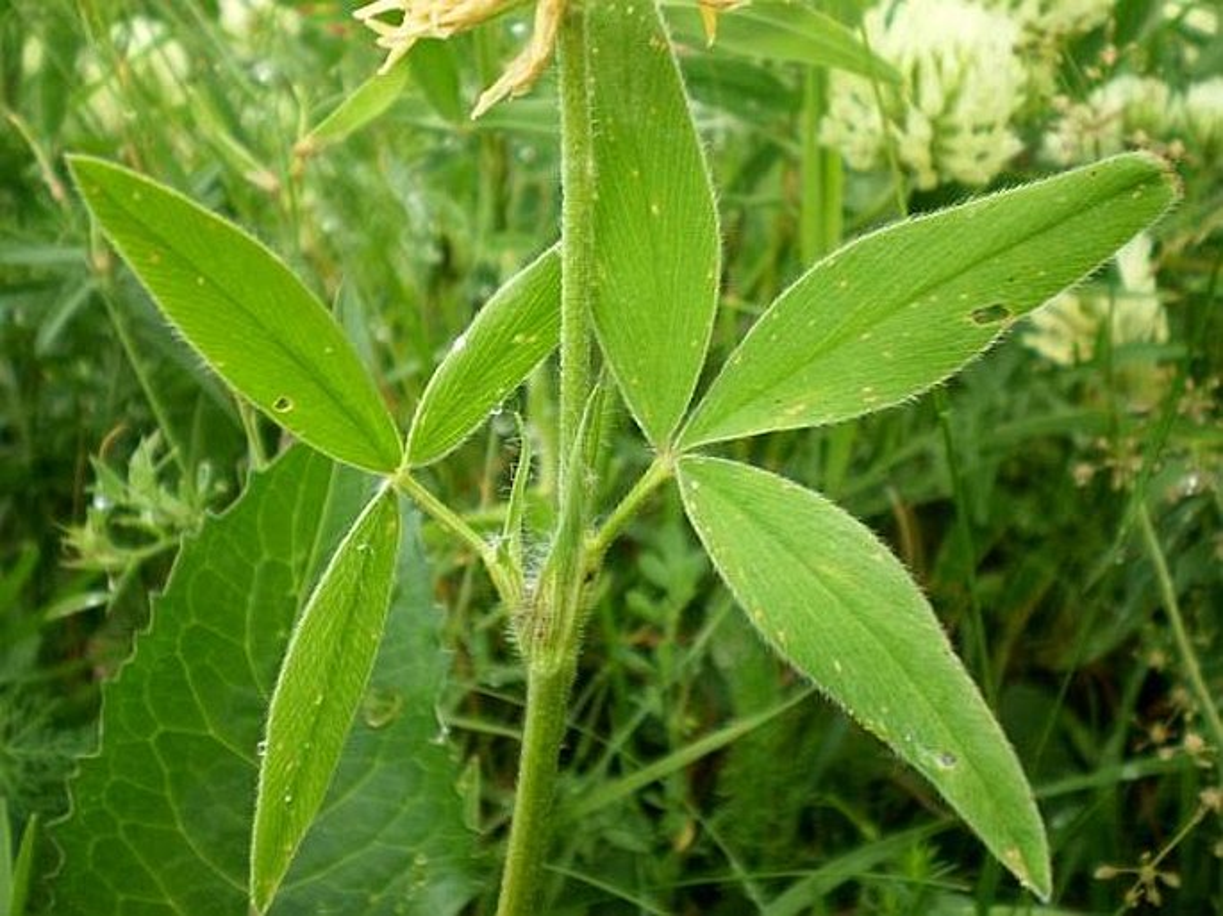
I'm curious how long the green leaflet near [923, 300] is. (in centimetres) Leave out the unit.
4.5
Give the true size of the leaf midrib near [241, 308] along its longest axis. (in centimetres) Leave out the unit.
3.3
Set the gripper width for the green leaflet near [923, 300]: how wide is it in centimetres? Leave out the unit.
1.2
What's the distance from my viewpoint to the green leaflet near [923, 300] in centimetres? Leave out the unit.
22.5
